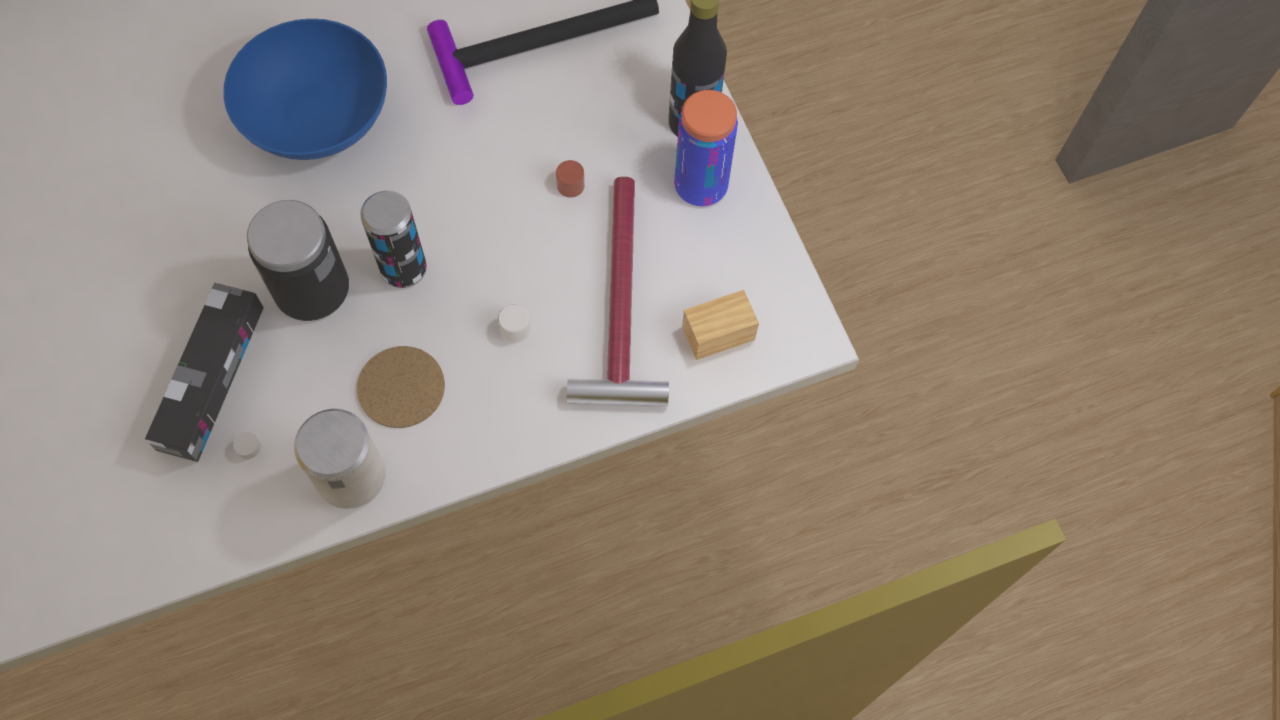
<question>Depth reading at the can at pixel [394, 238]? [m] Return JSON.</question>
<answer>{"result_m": 1.38}</answer>
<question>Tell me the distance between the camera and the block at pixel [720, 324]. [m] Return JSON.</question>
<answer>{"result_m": 1.43}</answer>
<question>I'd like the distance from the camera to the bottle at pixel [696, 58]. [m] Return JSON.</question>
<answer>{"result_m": 1.43}</answer>
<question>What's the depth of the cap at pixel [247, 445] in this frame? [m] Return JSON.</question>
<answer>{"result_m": 1.40}</answer>
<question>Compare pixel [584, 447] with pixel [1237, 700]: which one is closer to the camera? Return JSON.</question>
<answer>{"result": "pixel [584, 447]"}</answer>
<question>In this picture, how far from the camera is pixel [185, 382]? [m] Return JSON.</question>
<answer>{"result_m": 1.40}</answer>
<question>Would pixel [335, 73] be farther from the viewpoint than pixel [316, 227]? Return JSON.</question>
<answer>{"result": true}</answer>
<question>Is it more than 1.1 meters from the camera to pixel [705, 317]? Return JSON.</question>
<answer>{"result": true}</answer>
